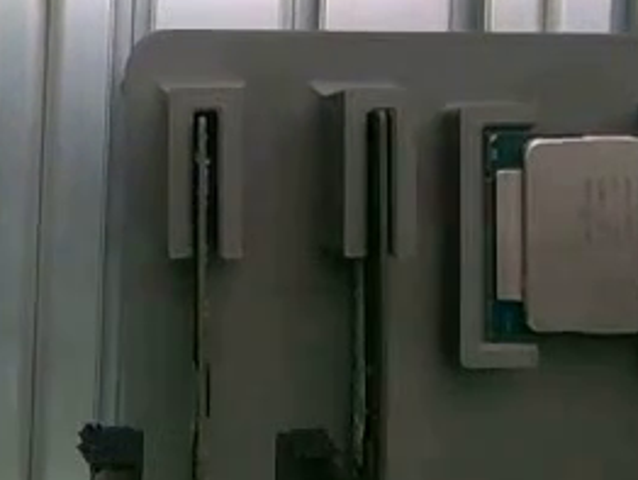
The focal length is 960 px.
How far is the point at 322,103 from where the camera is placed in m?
0.218

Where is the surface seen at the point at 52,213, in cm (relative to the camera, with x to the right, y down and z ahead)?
(-6.2, -0.6, 21.8)

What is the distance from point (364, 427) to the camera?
0.215m

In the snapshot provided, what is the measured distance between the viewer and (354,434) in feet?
0.724

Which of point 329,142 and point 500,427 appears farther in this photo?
point 500,427

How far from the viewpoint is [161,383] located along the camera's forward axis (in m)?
0.219

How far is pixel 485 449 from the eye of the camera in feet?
0.761

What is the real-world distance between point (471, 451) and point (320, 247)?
0.059 metres

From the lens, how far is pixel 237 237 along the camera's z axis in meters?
0.197

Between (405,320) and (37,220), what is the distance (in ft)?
0.287

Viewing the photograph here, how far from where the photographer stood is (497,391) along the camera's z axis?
0.231m

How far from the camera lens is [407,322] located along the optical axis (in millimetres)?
226

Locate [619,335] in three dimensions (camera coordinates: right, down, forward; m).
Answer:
(0.068, 0.021, 0.236)

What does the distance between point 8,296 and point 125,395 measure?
36mm
